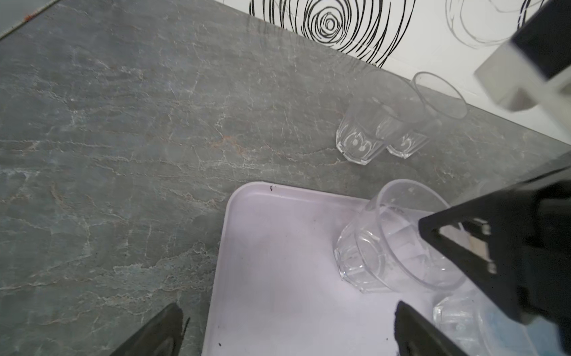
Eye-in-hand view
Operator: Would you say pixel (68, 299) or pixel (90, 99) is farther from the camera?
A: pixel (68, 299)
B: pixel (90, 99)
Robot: B
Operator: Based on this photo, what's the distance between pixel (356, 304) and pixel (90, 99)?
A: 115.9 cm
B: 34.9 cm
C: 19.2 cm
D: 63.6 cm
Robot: B
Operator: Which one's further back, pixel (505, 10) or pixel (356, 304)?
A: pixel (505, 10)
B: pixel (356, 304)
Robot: A
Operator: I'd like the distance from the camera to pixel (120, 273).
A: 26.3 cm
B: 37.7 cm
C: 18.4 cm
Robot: C
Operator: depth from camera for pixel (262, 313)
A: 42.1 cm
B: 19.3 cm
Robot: B
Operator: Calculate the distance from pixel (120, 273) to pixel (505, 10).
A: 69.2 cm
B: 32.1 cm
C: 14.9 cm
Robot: A
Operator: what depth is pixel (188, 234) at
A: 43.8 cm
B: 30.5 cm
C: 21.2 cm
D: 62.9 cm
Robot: C
